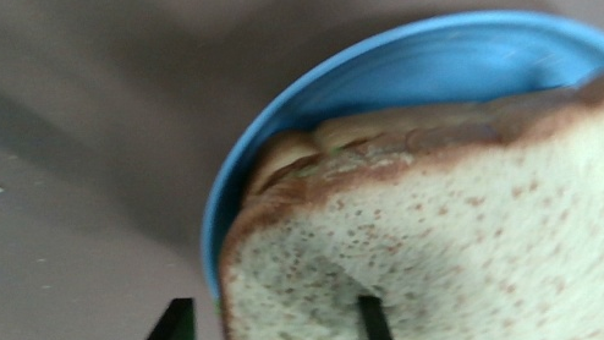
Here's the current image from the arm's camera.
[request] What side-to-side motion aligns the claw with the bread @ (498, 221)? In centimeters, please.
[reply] right: 6.9 cm
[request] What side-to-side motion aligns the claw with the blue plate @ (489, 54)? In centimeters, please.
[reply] right: 7.9 cm
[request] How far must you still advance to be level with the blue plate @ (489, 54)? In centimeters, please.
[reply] 2.0 cm
